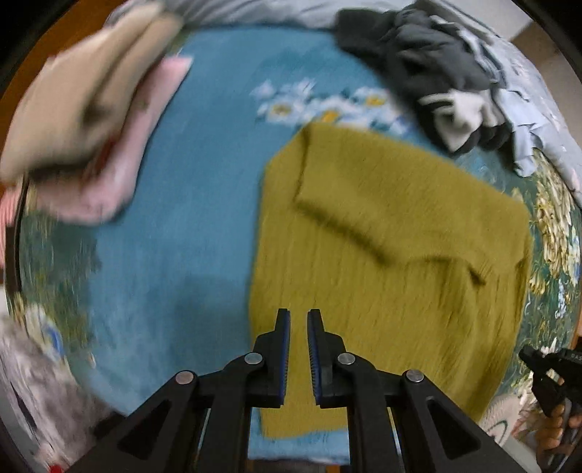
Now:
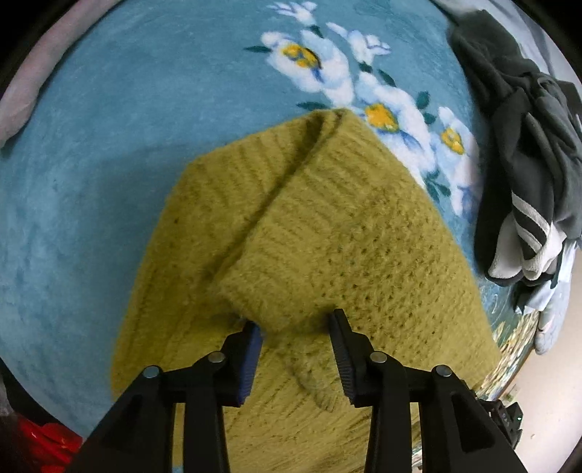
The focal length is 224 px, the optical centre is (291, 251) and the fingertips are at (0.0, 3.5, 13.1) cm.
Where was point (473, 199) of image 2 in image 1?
[410, 119]
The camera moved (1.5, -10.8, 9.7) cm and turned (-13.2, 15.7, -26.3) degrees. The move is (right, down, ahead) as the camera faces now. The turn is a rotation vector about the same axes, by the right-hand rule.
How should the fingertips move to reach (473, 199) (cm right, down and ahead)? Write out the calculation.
In image 1: (410, 119)
Lens distortion: too large to triangulate
Estimated depth: about 14.0 cm
Right of the camera: about 15.5 cm
Down from the camera: about -4.5 cm
From the fingertips = (right, down, depth) - fingertips = (15.5, -4.5, 14.0) - (0.0, 3.5, 13.1) = (15.5, -8.0, 0.9) cm
Between the fingers? no
